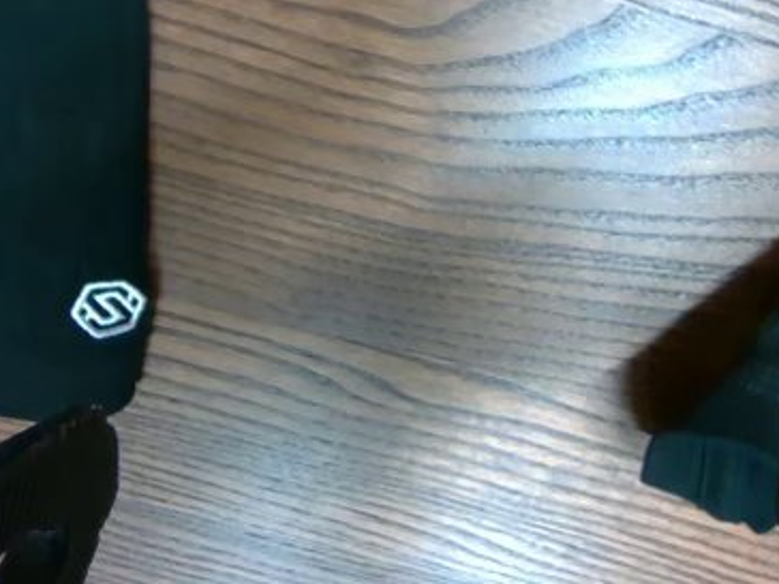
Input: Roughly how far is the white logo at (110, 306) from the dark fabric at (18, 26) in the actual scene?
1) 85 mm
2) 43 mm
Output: 1
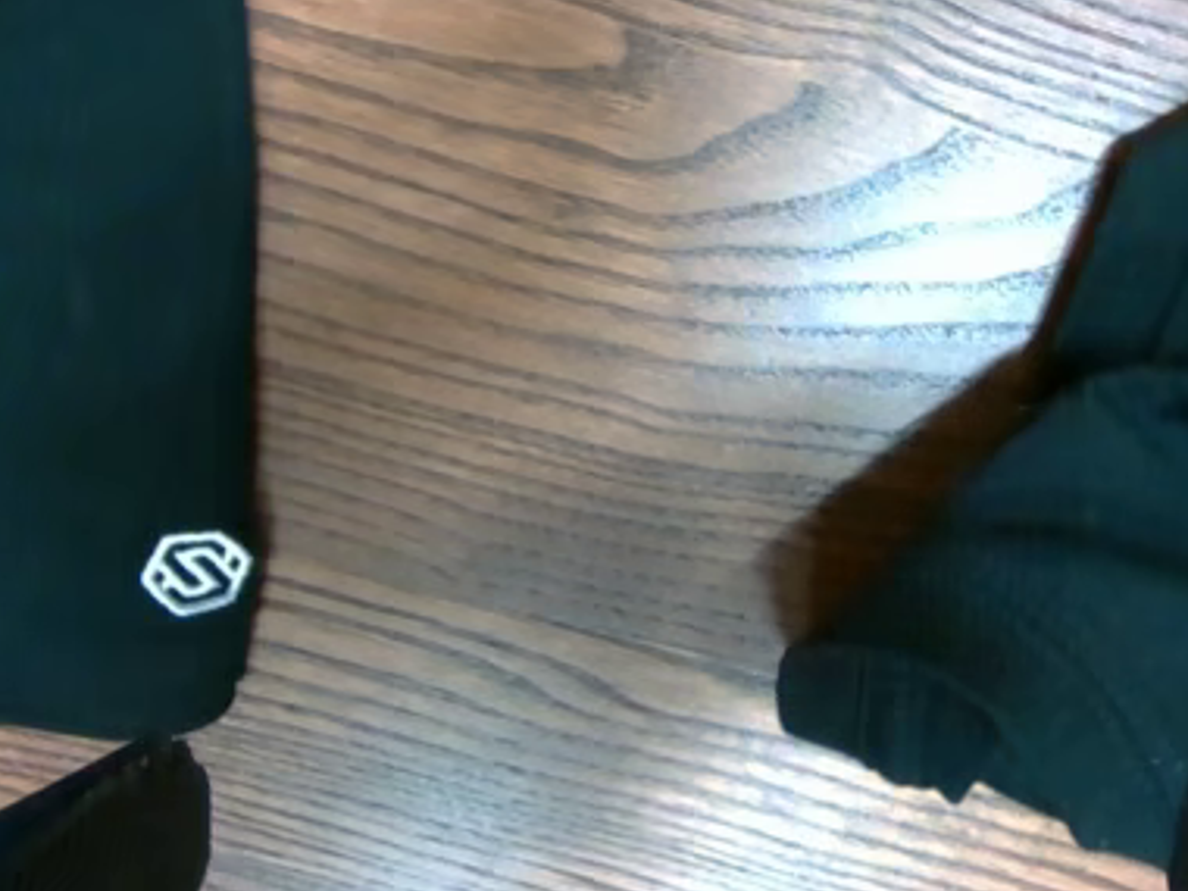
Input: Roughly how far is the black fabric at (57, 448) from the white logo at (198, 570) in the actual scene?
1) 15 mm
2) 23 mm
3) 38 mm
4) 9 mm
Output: 3
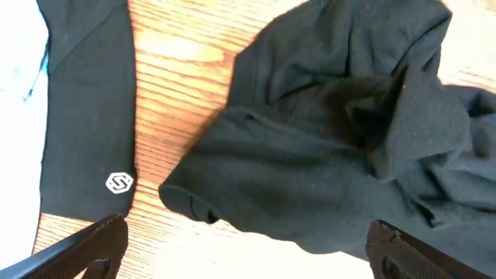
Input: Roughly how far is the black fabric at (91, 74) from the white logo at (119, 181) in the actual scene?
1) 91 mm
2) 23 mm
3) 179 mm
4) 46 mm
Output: 1
